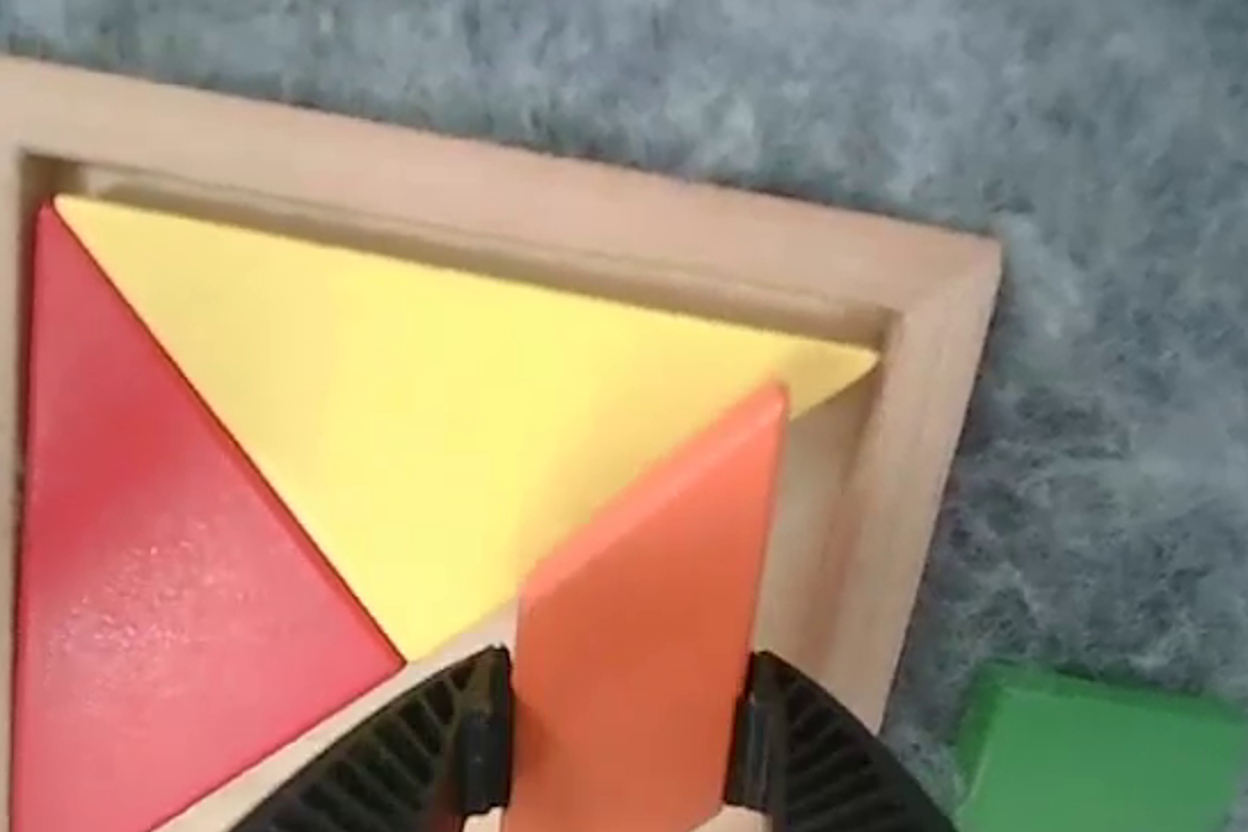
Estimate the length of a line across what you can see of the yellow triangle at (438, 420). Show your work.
True size: about 4.9 cm
Endpoints: (395, 643), (467, 272)
Size in pixels = sqrt((467 - 395)^2 + (643 - 272)^2) = 378 px
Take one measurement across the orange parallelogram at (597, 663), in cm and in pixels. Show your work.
True size: about 2.6 cm
Endpoints: (514, 650), (742, 686)
Size in pixels = sqrt((742 - 514)^2 + (686 - 650)^2) = 231 px
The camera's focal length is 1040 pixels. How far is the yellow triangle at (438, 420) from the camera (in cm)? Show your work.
Depth = focal length * true size / size in pixels = 1040 * 4.9 / 378 = 13.5 cm
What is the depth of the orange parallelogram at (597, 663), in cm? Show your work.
Depth = focal length * true size / size in pixels = 1040 * 2.6 / 231 = 11.7 cm
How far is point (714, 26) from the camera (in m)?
0.123
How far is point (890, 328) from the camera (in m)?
0.123
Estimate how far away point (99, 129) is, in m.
0.122
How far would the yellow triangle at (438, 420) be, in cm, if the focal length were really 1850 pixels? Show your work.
Depth = focal length * true size / size in pixels = 1850 * 4.9 / 378 = 24.0 cm
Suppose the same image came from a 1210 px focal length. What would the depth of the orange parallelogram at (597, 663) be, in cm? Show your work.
Depth = focal length * true size / size in pixels = 1210 * 2.6 / 231 = 13.6 cm
